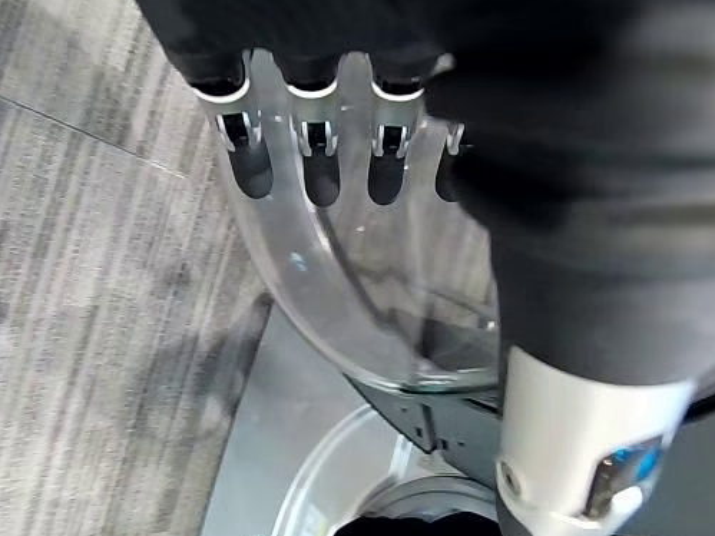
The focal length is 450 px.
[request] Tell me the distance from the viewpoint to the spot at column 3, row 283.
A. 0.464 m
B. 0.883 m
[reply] A.
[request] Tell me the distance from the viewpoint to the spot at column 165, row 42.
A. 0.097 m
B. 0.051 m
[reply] A.
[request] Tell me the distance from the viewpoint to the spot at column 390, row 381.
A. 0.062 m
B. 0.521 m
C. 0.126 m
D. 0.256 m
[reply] D.
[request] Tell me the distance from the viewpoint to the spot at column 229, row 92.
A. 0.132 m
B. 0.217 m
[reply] A.
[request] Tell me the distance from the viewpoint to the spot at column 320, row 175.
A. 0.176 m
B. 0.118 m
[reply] A.
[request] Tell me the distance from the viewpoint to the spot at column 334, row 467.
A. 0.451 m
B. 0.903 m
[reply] A.
